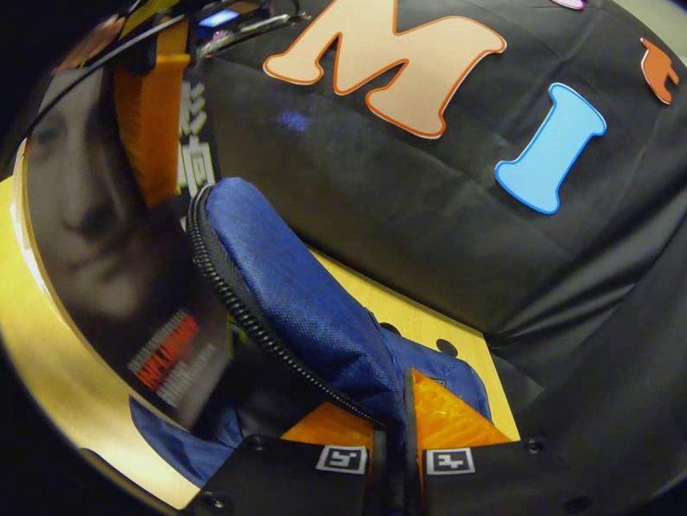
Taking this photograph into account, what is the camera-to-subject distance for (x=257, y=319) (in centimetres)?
8.6

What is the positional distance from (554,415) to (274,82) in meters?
1.215

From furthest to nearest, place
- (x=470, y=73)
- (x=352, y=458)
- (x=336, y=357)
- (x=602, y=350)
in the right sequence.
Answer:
(x=602, y=350) > (x=470, y=73) > (x=336, y=357) > (x=352, y=458)

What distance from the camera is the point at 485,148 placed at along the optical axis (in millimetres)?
413

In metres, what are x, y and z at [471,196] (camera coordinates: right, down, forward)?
(0.233, -0.130, 0.461)

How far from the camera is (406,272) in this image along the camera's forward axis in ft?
1.850

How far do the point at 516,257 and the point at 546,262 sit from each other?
78mm

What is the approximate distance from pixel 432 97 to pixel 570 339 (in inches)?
29.53

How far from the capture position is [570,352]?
544 mm

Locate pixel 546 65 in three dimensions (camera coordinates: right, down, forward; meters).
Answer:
(0.358, -0.429, 0.294)

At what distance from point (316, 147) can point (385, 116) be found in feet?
0.472

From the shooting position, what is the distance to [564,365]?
1.858ft

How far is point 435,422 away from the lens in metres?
0.084

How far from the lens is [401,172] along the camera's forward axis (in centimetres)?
47.3

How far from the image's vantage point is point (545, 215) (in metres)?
0.433

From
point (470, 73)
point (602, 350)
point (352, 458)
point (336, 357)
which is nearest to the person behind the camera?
point (352, 458)

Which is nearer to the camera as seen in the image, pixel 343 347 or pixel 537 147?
pixel 343 347

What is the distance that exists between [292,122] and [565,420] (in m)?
1.123

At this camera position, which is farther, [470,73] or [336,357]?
[470,73]

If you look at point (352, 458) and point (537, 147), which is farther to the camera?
point (537, 147)

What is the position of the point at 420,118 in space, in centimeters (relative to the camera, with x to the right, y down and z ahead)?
(12.3, -27.9, 41.7)

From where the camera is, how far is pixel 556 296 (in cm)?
49.5

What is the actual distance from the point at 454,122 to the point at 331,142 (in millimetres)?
226
